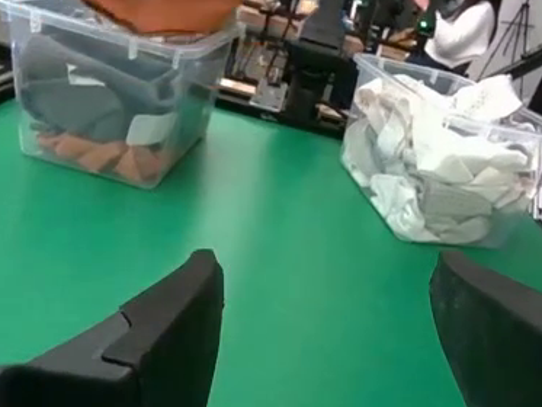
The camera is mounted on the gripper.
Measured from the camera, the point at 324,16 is 28.2 inches away.
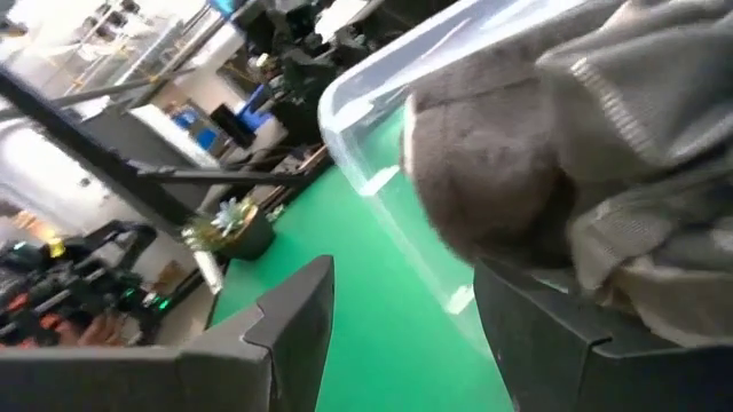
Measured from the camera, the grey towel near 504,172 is 4.6 inches away.
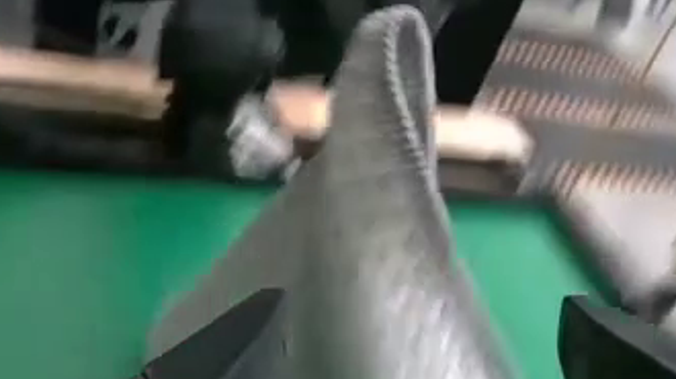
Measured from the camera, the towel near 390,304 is 4.9 inches away.
